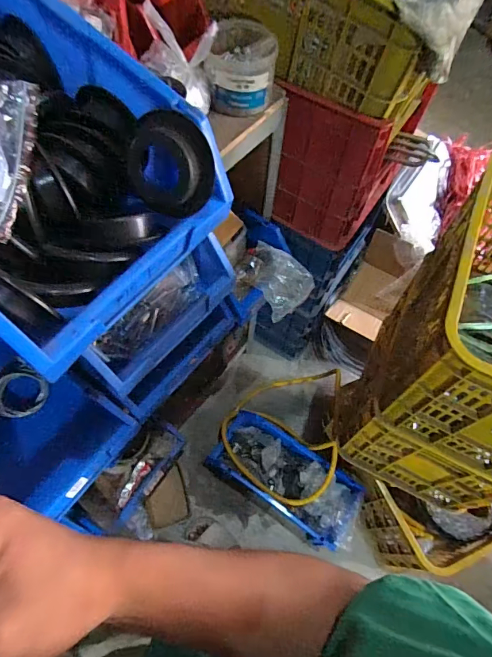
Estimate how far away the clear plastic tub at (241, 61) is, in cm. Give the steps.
Opposite edges: (241, 18), (241, 116)
Actual span ≈ 15.5 cm
Span in the image = 116 − 18 = 98 px
Focal length ≈ 410 px
Depth = focal length × actual span ÷ span in the image = 410 × 15.5 ÷ 98 = 64.8 cm
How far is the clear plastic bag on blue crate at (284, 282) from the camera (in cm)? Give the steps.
Opposite edges: (273, 247), (273, 322)
Actual span ≈ 17.4 cm
Span in the image = 322 − 247 = 75 px
Depth = focal length × actual span ÷ span in the image = 410 × 17.4 ÷ 75 = 95.1 cm
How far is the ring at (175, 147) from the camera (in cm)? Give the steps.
Opposite edges: (170, 109), (170, 217)
Actual span ≈ 11.8 cm
Span in the image = 217 − 109 = 108 px
Depth = focal length × actual span ÷ span in the image = 410 × 11.8 ÷ 108 = 44.8 cm
